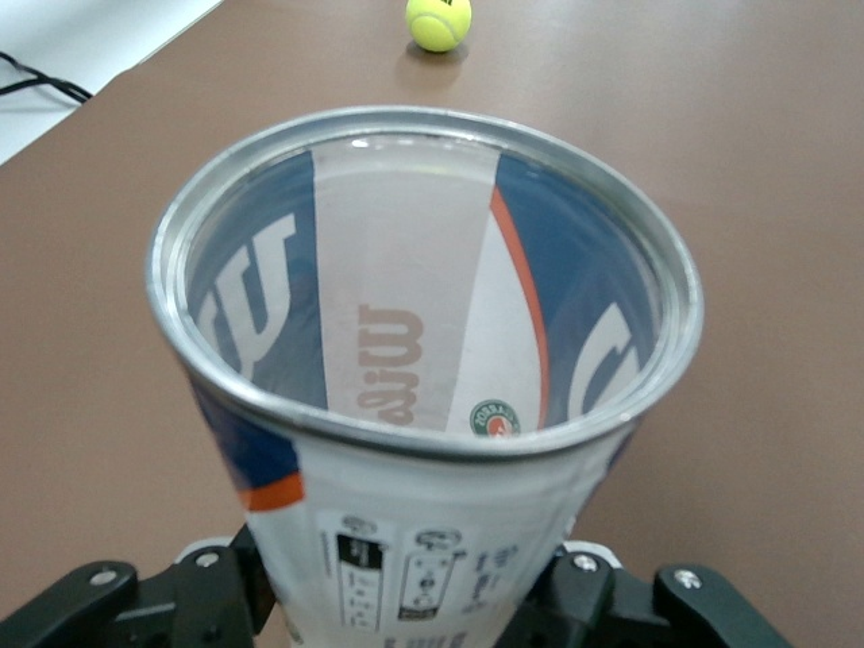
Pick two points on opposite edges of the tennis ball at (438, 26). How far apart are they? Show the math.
Real size ≈ 6.4 cm
Edge pixels: (408, 26), (469, 26)
Size in pixels = 469 − 408 = 61 px
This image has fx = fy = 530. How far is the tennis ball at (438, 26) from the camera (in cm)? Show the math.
Depth = focal length × real size / size in pixels = 530 × 6.4 / 61 = 55.6 cm
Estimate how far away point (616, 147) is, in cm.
46.4
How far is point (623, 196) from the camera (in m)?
0.112
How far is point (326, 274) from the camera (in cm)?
14.0
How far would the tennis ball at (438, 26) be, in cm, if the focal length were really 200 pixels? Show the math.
Depth = focal length × real size / size in pixels = 200 × 6.4 / 61 = 21.0 cm
